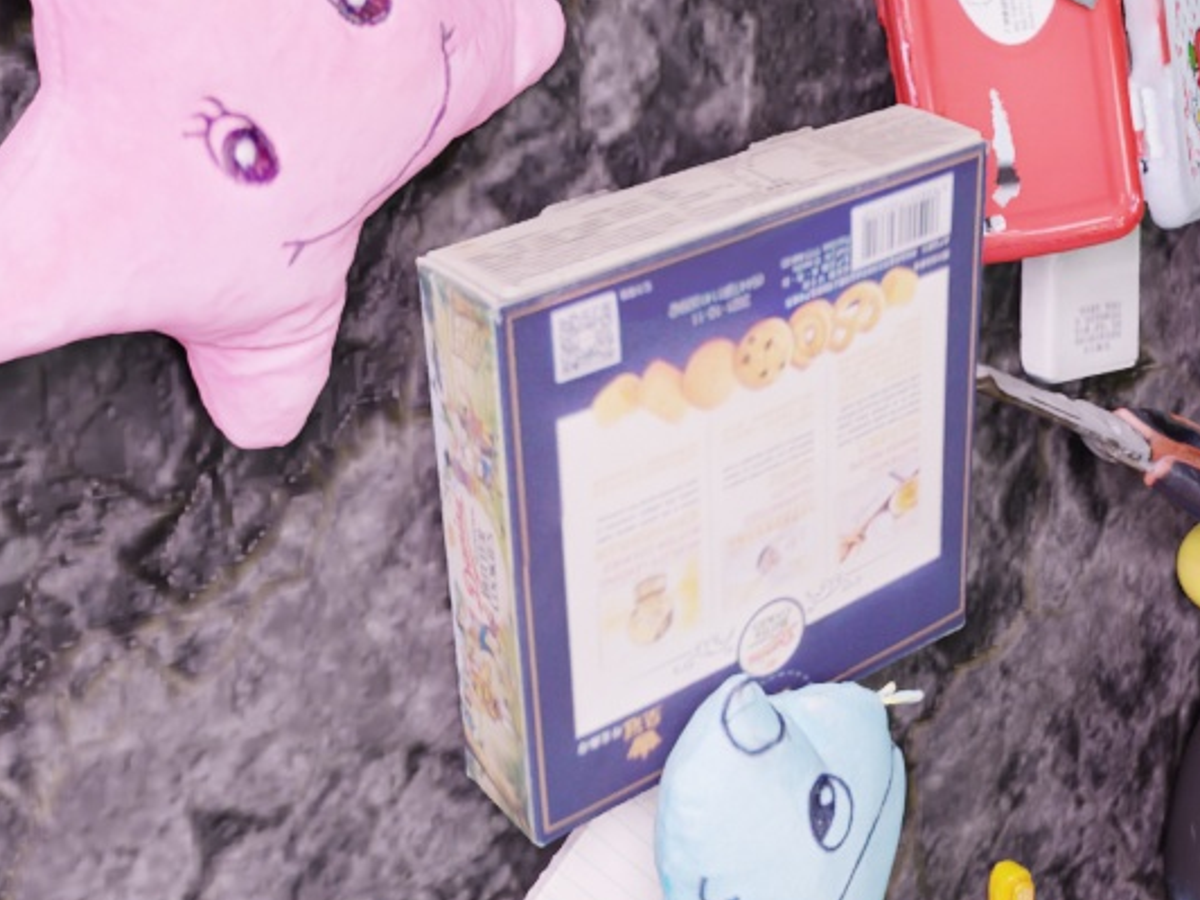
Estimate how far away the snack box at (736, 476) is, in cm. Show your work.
Endpoints: (973, 133), (532, 837)
Actual size ≈ 25.2 cm
Size in pixels = √((973 - 532)² + (837 - 133)²) = 831 px
Focal length ≈ 2070 px
Distance from the camera = focal length · actual size / size in pixels = 2070 · 25.2 / 831 = 62.8 cm
